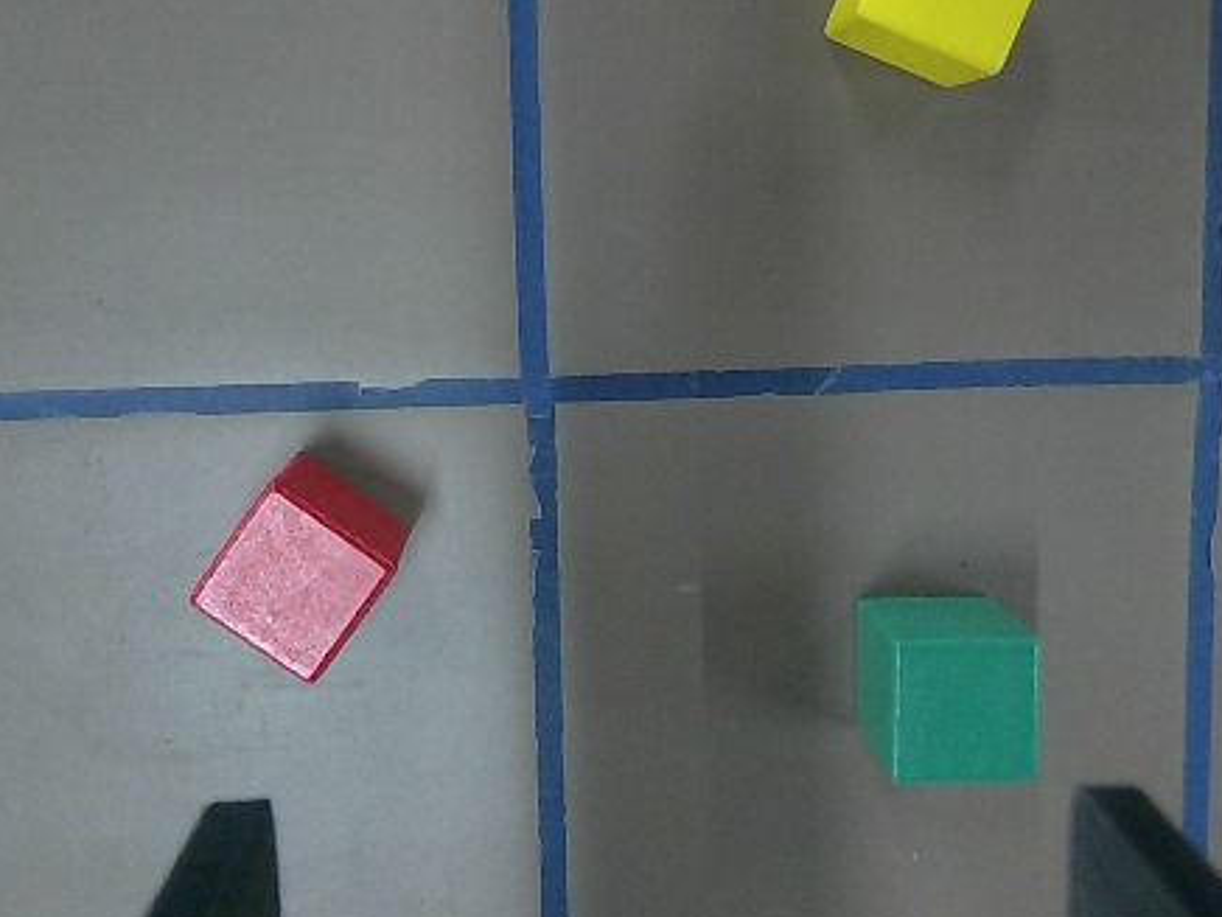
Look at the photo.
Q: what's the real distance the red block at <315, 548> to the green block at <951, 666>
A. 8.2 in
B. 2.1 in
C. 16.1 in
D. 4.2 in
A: A
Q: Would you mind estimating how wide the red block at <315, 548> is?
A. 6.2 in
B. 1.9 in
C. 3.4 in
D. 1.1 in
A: B
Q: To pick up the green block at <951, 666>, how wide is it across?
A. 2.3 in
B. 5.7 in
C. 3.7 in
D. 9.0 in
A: A
